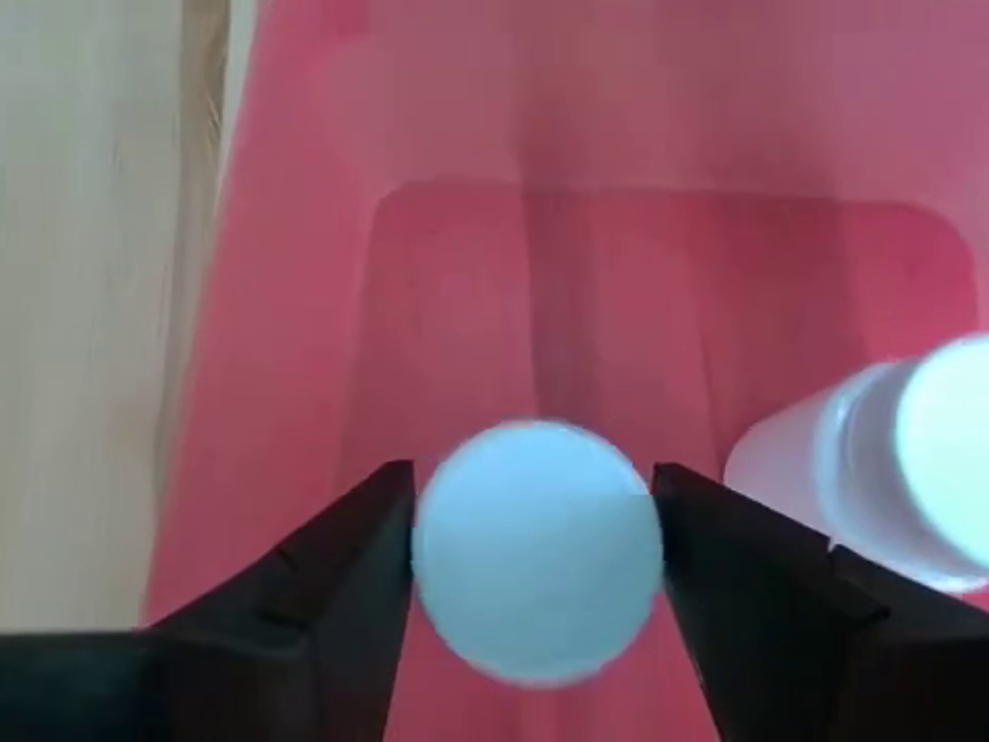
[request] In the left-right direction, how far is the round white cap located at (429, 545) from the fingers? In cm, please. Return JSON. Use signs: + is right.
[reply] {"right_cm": -1.8}
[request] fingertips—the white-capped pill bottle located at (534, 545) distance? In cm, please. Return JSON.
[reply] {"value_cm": 1.5}
